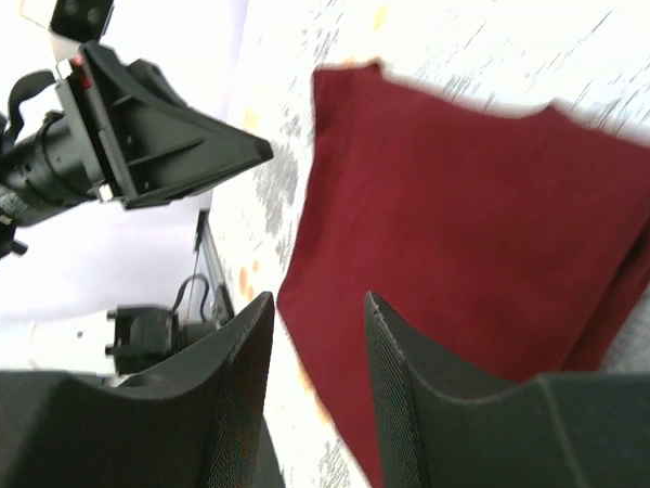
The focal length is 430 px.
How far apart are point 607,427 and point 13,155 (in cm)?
34.6

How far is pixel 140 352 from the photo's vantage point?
0.496 metres

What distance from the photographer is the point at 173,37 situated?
2.058ft

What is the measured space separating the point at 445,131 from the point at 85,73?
0.689 feet

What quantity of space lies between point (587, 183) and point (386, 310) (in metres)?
0.081

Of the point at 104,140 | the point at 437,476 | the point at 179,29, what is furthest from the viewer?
the point at 179,29

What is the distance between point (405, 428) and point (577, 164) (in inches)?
4.56

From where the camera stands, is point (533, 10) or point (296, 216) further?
point (296, 216)

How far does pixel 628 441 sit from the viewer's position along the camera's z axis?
0.101 feet

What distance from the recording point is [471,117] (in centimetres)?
18.4

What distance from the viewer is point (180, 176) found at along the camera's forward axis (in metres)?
0.257

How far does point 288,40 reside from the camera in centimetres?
45.0

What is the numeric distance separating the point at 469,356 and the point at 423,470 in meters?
0.117

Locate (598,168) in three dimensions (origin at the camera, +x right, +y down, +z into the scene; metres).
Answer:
(0.088, -0.024, 0.137)

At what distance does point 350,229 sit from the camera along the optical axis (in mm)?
275

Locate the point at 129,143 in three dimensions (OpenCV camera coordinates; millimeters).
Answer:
(-118, -60, 254)

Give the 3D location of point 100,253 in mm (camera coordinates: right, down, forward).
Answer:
(-410, 17, 768)

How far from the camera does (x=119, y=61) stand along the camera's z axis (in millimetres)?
255

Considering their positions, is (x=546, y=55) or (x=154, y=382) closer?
(x=154, y=382)

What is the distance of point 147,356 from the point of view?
0.502m

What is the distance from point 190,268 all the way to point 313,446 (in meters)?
0.594

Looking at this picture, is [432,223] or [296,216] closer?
[432,223]

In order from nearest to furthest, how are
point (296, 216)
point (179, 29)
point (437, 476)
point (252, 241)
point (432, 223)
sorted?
point (437, 476) < point (432, 223) < point (296, 216) < point (252, 241) < point (179, 29)
